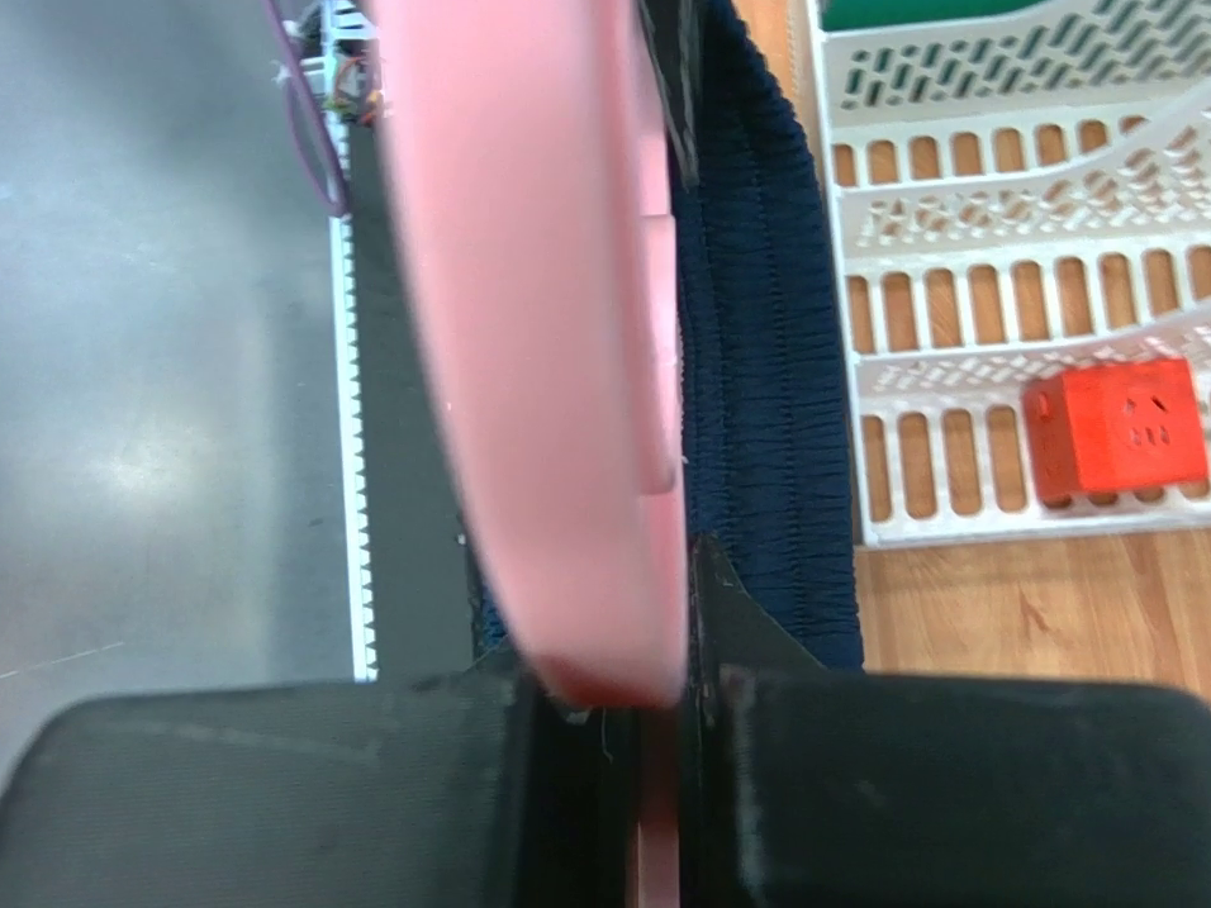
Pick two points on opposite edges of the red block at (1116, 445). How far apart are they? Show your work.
Actual size ~ 5.9 cm
Edges: (1106, 365), (1122, 491)
Apparent size = sqrt((1122 - 1106)**2 + (491 - 365)**2) = 127 px
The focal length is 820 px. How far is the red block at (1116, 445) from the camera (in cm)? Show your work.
Depth = focal length * actual size / apparent size = 820 * 5.9 / 127 = 38.1 cm
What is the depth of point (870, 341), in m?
0.454
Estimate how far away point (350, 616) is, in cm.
45.2
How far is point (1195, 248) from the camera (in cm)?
44.7
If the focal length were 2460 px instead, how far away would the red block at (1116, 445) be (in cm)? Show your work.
Depth = focal length * actual size / apparent size = 2460 * 5.9 / 127 = 114.3 cm
